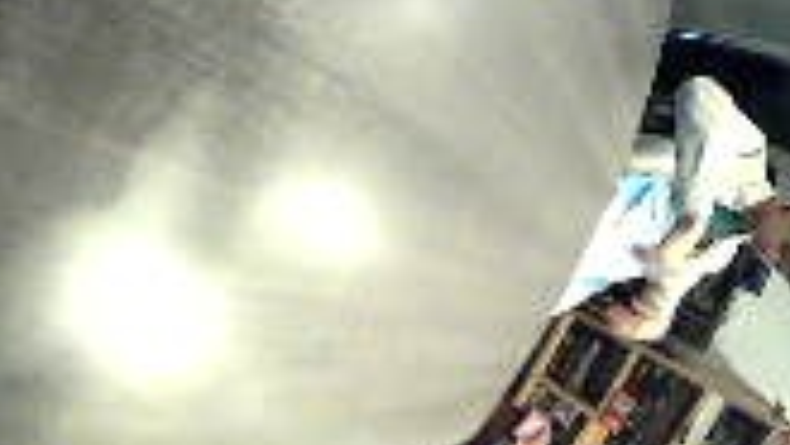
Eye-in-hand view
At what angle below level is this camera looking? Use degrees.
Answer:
45
